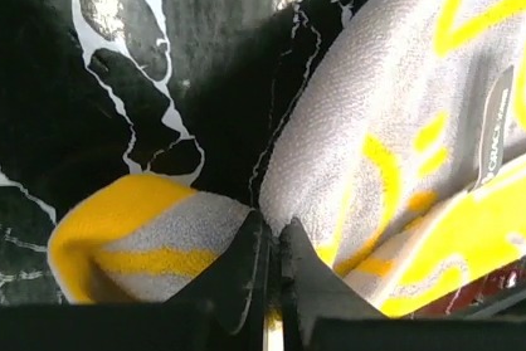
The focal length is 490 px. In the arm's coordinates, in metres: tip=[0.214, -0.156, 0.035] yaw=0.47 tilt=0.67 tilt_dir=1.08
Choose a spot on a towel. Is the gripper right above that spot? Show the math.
Towel: at (492, 108)
Where the gripper would land: (230, 182)
Error right in the image ≈ 0.126 m
Error up in the image ≈ 0.005 m
Image right, in the arm's axes = (cos(yaw), sin(yaw)) = (cos(0.47), sin(0.47)) = (0.892, 0.453)
Image up, in the arm's axes = (-sin(yaw), cos(yaw)) = (-0.453, 0.892)
Move = error right × image right + error up × image up = 0.126 × (0.892, 0.453) + 0.005 × (-0.453, 0.892) = (0.110, 0.062) m
New position = tip + move = (0.214, -0.156) + (0.110, 0.062) = (0.324, -0.094) m
Length of the move = √(0.110² + 0.062²) = 0.126 m
Lined up (within 0.02 m)? 0.126 ≥ 0.02, so no
